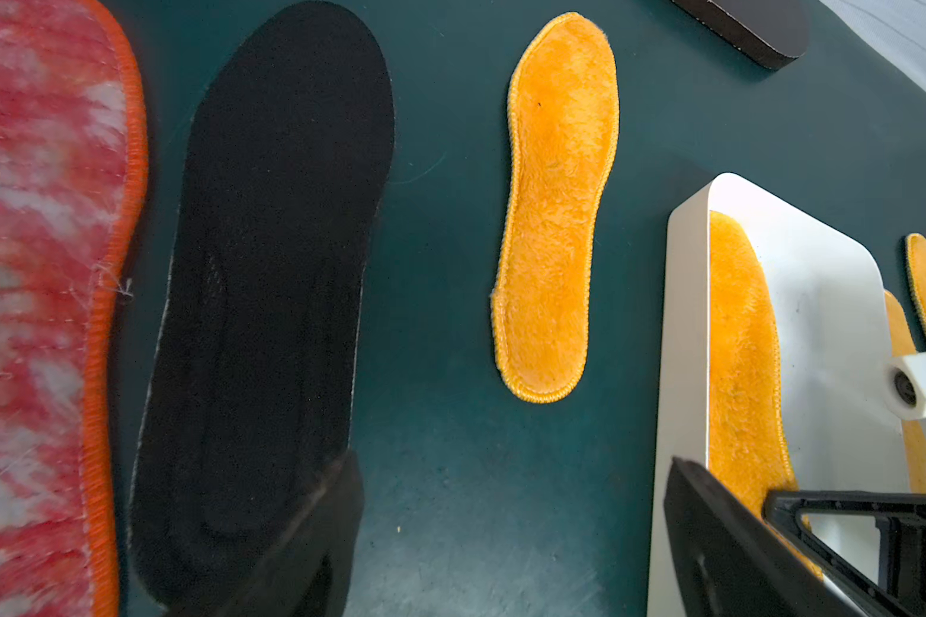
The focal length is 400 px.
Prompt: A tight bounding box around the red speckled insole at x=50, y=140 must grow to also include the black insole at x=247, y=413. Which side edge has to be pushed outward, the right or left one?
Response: Right.

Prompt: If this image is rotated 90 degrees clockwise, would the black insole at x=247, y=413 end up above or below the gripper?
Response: Above.

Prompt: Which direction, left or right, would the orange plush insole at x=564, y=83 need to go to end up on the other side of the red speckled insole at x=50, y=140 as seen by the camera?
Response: Left.

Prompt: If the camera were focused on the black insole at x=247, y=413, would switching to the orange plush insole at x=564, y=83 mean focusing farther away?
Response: Yes.

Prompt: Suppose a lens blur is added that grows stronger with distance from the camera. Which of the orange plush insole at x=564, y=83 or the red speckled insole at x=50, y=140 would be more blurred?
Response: The orange plush insole.

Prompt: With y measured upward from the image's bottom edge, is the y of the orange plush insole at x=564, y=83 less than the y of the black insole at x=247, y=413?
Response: No.

